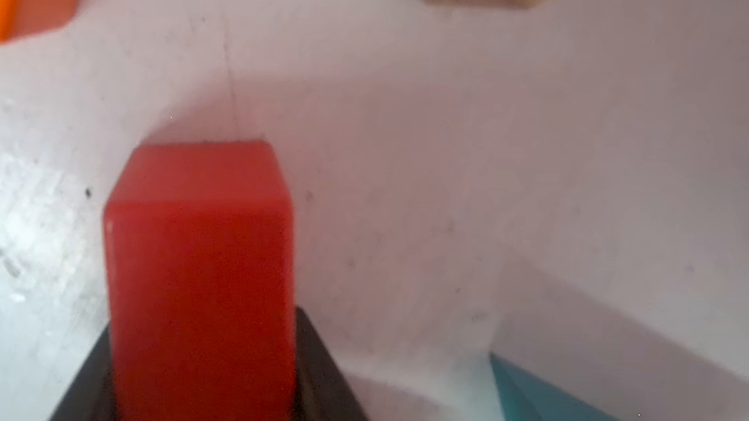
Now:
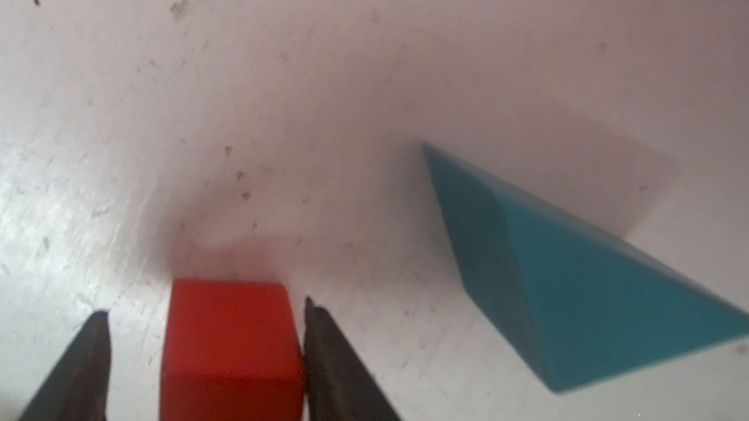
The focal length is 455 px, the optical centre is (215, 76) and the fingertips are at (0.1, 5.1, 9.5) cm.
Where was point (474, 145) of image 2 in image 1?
[546, 360]
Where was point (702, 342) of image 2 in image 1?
out of view
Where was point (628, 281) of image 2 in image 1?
out of view
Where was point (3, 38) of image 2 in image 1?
[49, 227]
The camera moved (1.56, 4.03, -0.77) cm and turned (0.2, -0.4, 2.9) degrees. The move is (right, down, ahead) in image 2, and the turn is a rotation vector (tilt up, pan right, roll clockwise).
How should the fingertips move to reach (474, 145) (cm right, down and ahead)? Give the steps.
Same point in image 1: (546, 360)
Lens distortion: small
Without the rotation = (546, 360) rotated by (-0.2, 0.4, -2.9) degrees = (566, 346)
Disparity in y = 346 - 145 = 201 px
Pixels from centre = 346 - 76 = 270 px
Depth = (focal length * move down - pixels from centre * move ahead) / disparity = (455 * 4.03 - 270 * (-0.77)) / 201 = (1833.65 - (-207.9)) / 201 = 2041.55 / 201 = 10.2 cm
Right of the camera = (x - centre x) * depth / focal length = (474 - 215) * 10.2 / 455 = 5.8 cm
Down from the camera = (y - centre y) * depth / focal length = (145 - 76) * 10.2 / 455 = 1.5 cm
Offset = (right, down, depth) - fingertips = (5.8, 1.5, 10.2) - (0.1, 5.1, 9.5) = (5.7, -3.6, 0.7) cm
Between the fingers? no
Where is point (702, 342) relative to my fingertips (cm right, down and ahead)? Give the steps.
Same point in image 1: out of view, so can't triangulate
Depth by eye ~ 8.3 cm
Right of the camera ~ 8.9 cm
Down from the camera ~ 4.5 cm
Offset = (right, down, depth) - fingertips = (8.9, 4.5, 8.3) - (0.1, 5.1, 9.5) = (8.8, -0.6, -1.2) cm
Between the fingers? no
